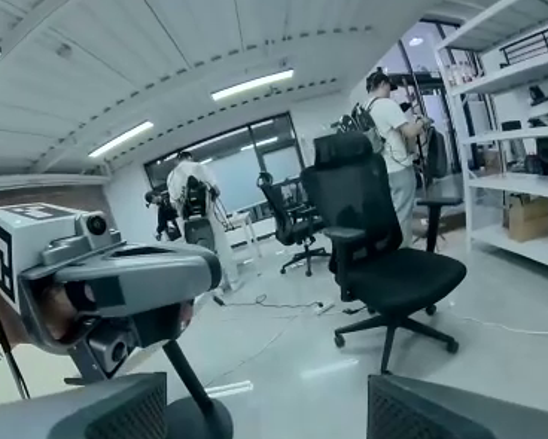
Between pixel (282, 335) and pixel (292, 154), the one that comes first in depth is pixel (282, 335).
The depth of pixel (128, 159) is 4.4 m.
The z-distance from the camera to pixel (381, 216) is 1.2 m.
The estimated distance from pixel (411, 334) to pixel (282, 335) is 0.9 m.
